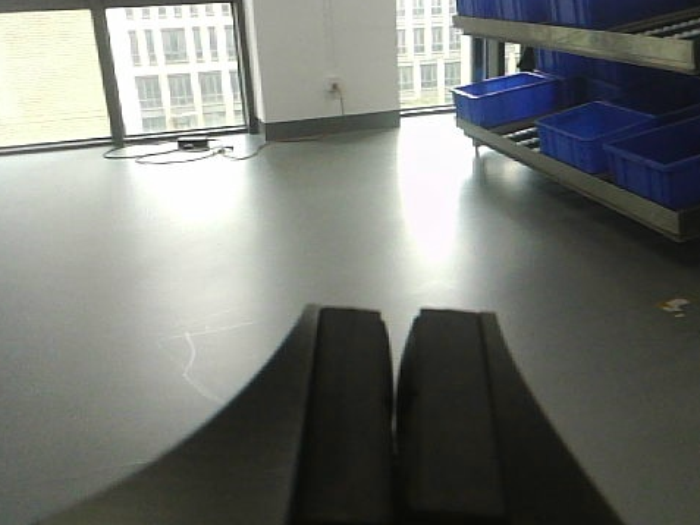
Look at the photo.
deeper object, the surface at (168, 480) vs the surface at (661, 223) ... the surface at (661, 223)
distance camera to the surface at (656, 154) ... 2.49 m
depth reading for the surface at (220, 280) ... 2.37 m
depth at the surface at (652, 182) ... 2.25 m
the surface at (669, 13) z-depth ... 2.36 m
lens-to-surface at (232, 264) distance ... 2.50 m
